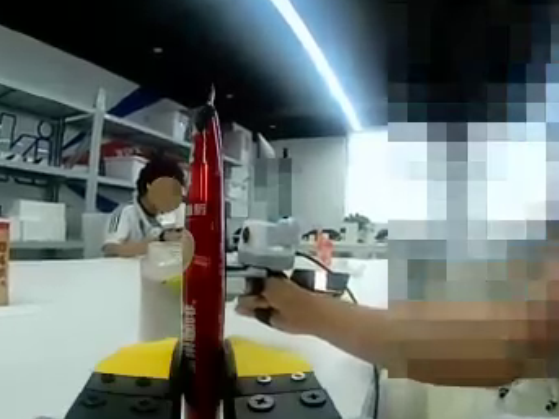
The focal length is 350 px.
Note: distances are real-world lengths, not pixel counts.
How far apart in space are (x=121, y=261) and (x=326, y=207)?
3.945 meters

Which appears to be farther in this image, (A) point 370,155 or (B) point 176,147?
(A) point 370,155

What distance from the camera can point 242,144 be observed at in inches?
199.76

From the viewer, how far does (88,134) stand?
115.26 inches

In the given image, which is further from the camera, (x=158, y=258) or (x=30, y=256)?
(x=30, y=256)

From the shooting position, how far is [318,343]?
21.73 inches

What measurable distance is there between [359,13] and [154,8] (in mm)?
1842

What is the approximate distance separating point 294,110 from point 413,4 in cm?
283.6

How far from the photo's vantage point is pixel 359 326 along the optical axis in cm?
41.0

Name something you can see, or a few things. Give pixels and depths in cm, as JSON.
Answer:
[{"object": "sachet", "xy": [204, 276], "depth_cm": 9.8}, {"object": "cup", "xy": [162, 292], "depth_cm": 37.9}]

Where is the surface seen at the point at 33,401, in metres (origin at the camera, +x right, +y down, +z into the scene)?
(-0.233, 0.206, 0.242)

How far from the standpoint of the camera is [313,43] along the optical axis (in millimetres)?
2900

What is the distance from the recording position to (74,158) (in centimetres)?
282.6

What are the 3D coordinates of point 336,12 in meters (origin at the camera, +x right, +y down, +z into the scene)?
(0.590, -1.745, 2.731)

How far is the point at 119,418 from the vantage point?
0.200 feet

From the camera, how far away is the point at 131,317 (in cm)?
61.2

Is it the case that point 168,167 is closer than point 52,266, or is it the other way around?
point 52,266

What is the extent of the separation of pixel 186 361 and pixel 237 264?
1.240 ft
